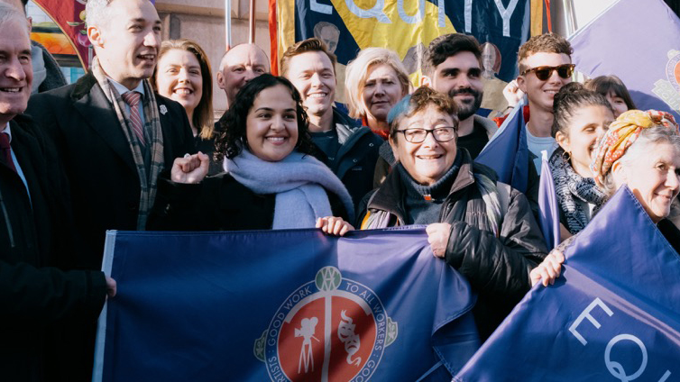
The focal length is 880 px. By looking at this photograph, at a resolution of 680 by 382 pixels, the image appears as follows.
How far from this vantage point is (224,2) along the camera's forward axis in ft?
19.1

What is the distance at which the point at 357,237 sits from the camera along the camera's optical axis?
3063mm

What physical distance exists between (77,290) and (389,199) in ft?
3.65

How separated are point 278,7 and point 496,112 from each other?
1694 mm

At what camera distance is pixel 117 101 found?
11.0ft

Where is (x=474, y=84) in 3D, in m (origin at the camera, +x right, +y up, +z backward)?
(0.63, 0.50, -4.04)

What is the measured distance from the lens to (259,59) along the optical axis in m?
4.43

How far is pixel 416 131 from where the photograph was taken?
314cm

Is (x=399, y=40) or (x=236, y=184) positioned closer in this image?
(x=236, y=184)

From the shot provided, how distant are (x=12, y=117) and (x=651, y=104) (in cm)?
350

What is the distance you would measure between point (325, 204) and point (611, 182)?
1.05 meters

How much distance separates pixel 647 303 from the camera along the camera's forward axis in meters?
2.69

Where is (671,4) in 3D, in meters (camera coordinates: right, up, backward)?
(3.44, 1.95, -8.82)

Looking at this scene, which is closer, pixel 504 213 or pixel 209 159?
pixel 504 213

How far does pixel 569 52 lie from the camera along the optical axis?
4164 mm

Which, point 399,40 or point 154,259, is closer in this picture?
point 154,259

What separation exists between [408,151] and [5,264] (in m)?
1.39

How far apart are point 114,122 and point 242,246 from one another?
695mm

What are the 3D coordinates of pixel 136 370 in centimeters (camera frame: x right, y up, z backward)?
(-64, -57, -292)

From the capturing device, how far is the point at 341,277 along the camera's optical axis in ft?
9.92

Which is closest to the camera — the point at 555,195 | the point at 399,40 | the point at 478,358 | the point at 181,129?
the point at 478,358

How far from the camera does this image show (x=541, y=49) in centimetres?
412

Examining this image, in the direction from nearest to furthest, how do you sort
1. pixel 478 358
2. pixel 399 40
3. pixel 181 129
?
pixel 478 358 < pixel 181 129 < pixel 399 40
